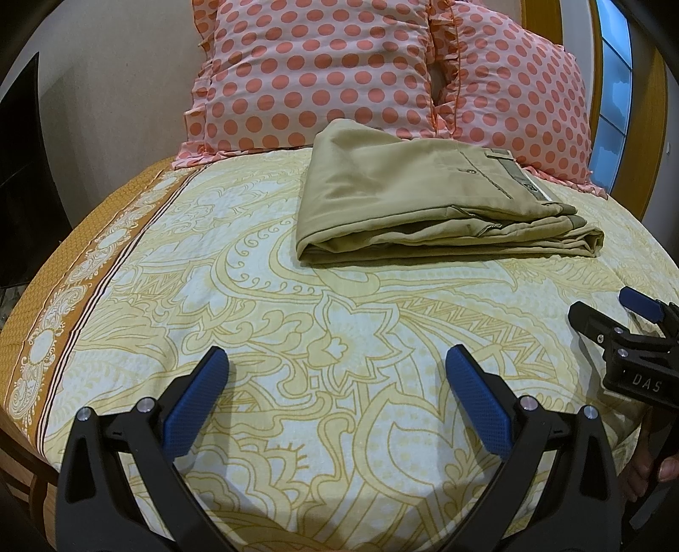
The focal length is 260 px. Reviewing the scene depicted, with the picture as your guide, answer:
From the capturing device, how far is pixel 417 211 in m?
0.156

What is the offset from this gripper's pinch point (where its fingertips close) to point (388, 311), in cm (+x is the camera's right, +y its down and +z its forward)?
(2.7, -1.7, 0.7)

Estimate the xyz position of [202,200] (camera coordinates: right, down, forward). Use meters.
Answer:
(-0.152, -0.087, 0.253)

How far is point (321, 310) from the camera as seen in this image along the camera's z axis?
0.138m

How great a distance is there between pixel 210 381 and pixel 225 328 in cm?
4.3

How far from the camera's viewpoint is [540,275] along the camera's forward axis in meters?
0.159

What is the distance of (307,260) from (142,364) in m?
0.120

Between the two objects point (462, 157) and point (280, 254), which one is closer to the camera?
point (280, 254)

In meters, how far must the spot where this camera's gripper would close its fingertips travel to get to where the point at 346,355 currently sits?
0.013

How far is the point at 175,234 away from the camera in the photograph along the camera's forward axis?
0.661ft

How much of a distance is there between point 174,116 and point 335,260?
23.42 inches

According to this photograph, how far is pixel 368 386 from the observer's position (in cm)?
10.6

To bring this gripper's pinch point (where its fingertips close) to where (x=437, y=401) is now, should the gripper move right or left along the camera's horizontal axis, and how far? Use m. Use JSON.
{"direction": "right", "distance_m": 0.043}

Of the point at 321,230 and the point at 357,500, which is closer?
the point at 357,500

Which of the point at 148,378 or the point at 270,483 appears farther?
the point at 148,378

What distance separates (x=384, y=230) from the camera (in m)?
0.159

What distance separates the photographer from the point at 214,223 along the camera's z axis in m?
0.213

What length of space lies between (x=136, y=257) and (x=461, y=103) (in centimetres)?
56.9

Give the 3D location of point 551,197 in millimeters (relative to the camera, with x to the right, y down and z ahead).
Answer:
(279, -106, 246)

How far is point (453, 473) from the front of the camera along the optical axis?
0.073m

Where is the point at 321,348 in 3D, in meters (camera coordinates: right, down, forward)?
(-0.008, 0.033, 0.121)

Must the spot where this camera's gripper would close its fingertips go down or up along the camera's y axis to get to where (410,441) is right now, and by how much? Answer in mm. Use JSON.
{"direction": "down", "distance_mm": 30}

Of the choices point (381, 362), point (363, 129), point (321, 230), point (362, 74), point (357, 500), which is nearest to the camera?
point (357, 500)

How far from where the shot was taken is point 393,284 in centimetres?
15.3

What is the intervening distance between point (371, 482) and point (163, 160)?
63.5cm

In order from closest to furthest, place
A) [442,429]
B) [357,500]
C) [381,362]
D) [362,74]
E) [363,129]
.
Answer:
[357,500]
[442,429]
[381,362]
[363,129]
[362,74]
